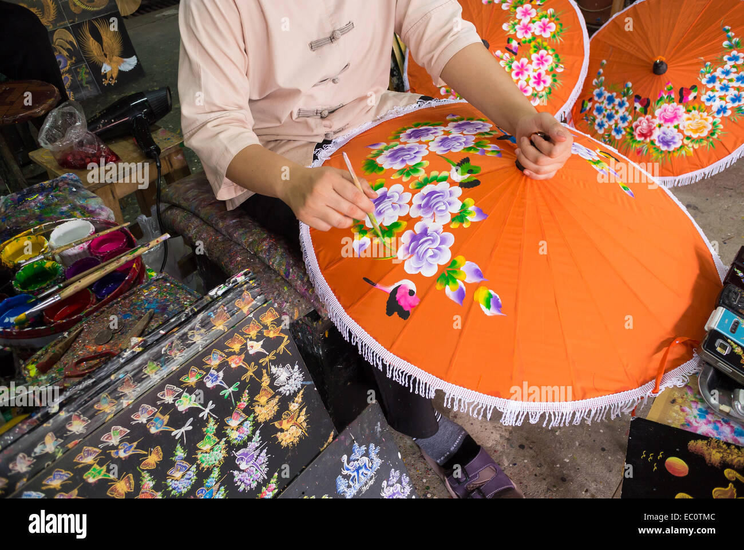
point 606,446/the paintbrush near 88,279 closer to camera: The paintbrush near 88,279
more distant of the purple leather shoe / point 567,405: The purple leather shoe
depth to point 712,323: 90.3 centimeters
